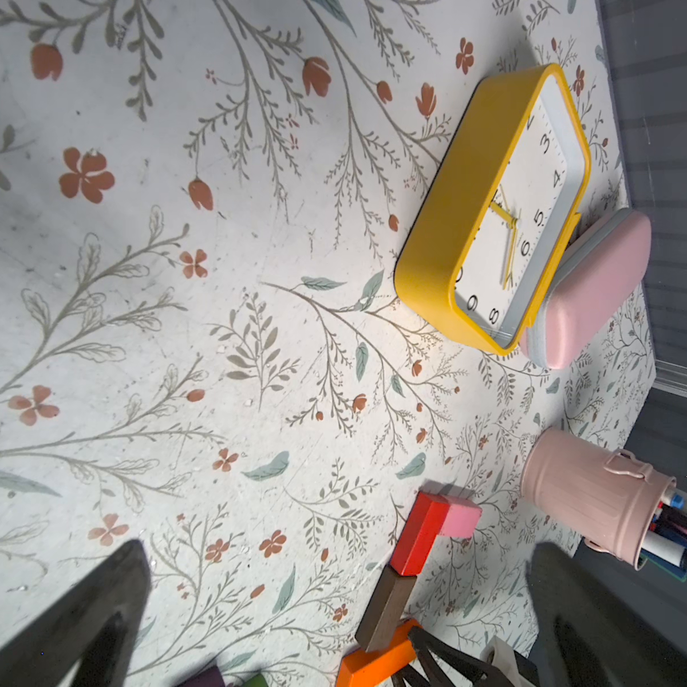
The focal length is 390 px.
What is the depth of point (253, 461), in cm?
20.5
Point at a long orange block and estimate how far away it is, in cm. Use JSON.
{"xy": [382, 664], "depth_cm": 31.4}
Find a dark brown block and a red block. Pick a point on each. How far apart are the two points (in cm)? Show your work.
Dark brown block: at (386, 607), depth ≈ 29.8 cm
Red block: at (424, 523), depth ≈ 30.2 cm
Gap in the image plane ≈ 6.6 cm
Depth gap = 30.2 − 29.8 = 0.4 cm
Straight-line distance = √(gap in the image plane² + depth gap²) = √(6.6² + 0.4²) = 6.6 cm
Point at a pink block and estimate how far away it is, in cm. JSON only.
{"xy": [462, 518], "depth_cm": 33.4}
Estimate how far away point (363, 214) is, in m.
0.209
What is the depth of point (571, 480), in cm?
39.6
